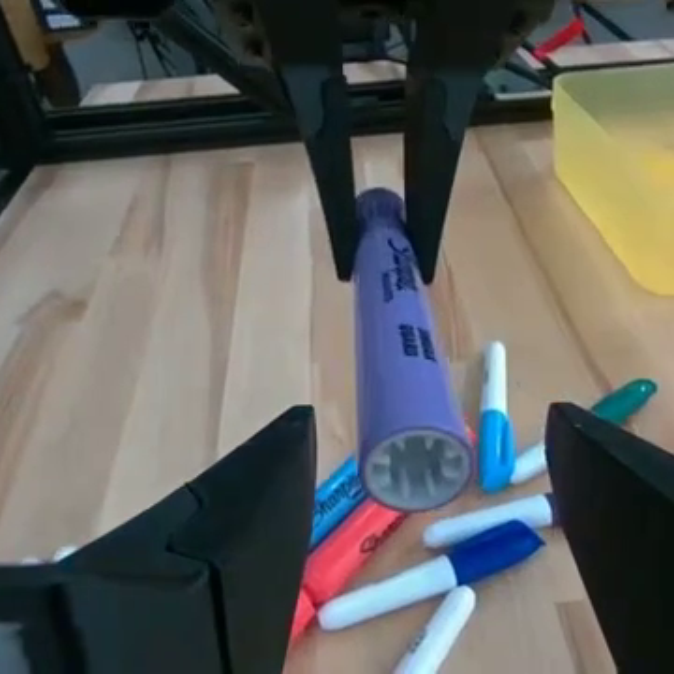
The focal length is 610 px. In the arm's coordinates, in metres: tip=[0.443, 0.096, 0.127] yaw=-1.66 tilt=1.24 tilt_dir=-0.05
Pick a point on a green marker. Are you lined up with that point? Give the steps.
Green marker: at (624, 401)
Where the gripper would land, going straight down: (443, 437)
Gap right in the image ≈ 0.086 m
Gap up in the image ≈ 0.122 m
Image right, in the arm's axes = (cos(yaw), sin(yaw)) = (cos(-1.66), sin(-1.66)) = (-0.089, -0.996)
Image up, in the arm's axes = (-sin(yaw), cos(yaw)) = (0.996, -0.089)
Move = gap right × image right + gap up × image up = 0.086 × (-0.089, -0.996) + 0.122 × (0.996, -0.089) = (0.114, -0.097) m
Goal = tip + move = (0.443, 0.096) + (0.114, -0.097) = (0.557, -0.001) m
Distance to move = √(0.114² + (-0.097)²) = 0.150 m
Lined up (within 0.02 m)? 0.150 ≥ 0.02, so no
